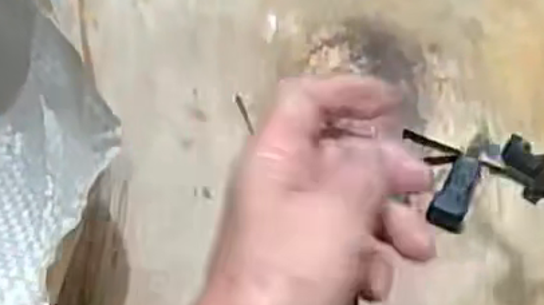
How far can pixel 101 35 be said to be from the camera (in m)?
0.52

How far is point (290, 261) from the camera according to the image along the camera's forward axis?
0.831ft

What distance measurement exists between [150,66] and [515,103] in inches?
9.01

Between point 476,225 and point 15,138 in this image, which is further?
point 476,225

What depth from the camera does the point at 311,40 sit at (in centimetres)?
52.9

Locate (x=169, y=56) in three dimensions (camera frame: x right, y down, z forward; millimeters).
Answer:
(-65, -61, 521)

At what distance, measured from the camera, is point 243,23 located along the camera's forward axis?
21.05 inches

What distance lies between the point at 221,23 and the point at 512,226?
22.2cm

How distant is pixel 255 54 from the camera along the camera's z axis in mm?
524

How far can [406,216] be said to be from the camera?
1.029 ft

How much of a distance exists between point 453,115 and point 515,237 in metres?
0.09

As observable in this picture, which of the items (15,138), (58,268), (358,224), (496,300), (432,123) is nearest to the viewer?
(58,268)

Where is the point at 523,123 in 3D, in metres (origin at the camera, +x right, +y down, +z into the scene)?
(0.155, -0.018, 0.507)

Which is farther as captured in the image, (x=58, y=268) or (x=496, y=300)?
(x=496, y=300)

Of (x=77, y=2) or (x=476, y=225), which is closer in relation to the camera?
(x=476, y=225)

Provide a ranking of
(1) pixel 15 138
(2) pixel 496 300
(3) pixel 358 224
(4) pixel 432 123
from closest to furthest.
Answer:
1. (3) pixel 358 224
2. (1) pixel 15 138
3. (2) pixel 496 300
4. (4) pixel 432 123

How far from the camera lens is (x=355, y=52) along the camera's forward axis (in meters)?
0.52

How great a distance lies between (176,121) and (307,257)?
26.2cm

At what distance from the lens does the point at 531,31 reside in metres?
0.54

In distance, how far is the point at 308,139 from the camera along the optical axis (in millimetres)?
305

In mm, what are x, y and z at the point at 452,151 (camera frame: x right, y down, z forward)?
(109, 0, 494)

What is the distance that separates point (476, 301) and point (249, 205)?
22.8cm

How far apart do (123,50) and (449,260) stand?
23.9 centimetres
